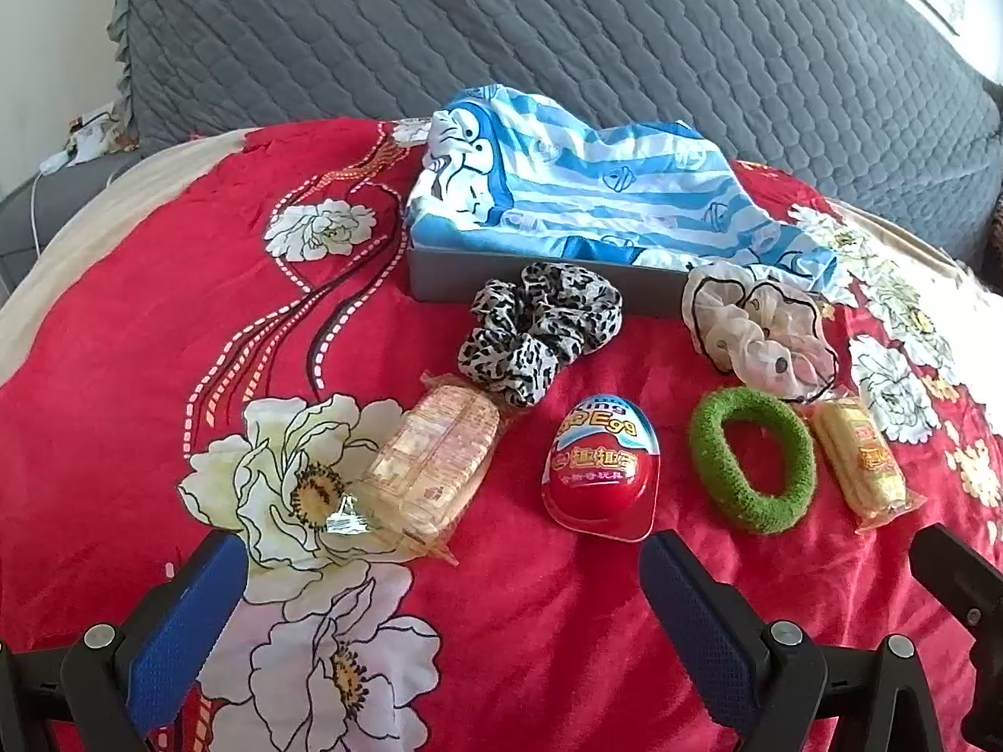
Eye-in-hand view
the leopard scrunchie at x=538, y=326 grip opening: 6.2 cm.
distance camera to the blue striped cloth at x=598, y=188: 42.1 cm.
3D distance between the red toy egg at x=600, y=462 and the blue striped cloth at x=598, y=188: 34.9 cm.
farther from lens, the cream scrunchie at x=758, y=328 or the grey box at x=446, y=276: The grey box.
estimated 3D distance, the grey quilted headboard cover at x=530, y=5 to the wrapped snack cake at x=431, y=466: 67.1 cm.
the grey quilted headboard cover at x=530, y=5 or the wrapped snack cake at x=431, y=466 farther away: The grey quilted headboard cover.
